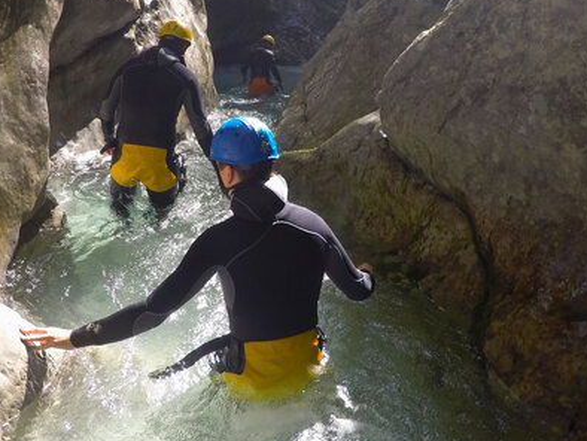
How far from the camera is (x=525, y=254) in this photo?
4875 mm

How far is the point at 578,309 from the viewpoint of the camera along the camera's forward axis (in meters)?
4.63

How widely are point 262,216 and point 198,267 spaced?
43 centimetres

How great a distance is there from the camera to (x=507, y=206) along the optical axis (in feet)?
16.3

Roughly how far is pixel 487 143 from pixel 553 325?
1266 millimetres

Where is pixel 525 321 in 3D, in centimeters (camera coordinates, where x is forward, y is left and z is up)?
(480, -147, -63)

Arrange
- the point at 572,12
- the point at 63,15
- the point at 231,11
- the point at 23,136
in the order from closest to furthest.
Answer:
1. the point at 572,12
2. the point at 23,136
3. the point at 63,15
4. the point at 231,11

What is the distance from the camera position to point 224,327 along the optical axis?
545 centimetres

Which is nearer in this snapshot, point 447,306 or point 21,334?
point 21,334

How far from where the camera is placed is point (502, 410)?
15.1 ft

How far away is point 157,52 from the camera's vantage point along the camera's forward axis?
677 centimetres

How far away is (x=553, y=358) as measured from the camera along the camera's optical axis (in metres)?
4.60

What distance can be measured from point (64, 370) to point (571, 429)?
10.3 feet

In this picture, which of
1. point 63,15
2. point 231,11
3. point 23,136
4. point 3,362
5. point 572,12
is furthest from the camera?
point 231,11

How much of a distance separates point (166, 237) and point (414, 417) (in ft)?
11.0

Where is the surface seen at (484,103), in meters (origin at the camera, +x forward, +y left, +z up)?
(5.12, -1.34, 0.83)

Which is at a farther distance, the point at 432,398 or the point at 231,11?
the point at 231,11

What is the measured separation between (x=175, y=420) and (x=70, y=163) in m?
5.16

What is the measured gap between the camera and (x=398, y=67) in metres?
5.77

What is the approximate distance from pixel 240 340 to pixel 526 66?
9.02 ft

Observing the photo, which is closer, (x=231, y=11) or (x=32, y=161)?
(x=32, y=161)

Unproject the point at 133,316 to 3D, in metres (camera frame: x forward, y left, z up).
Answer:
(3.85, 0.86, -0.51)

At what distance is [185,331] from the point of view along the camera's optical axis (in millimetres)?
5398
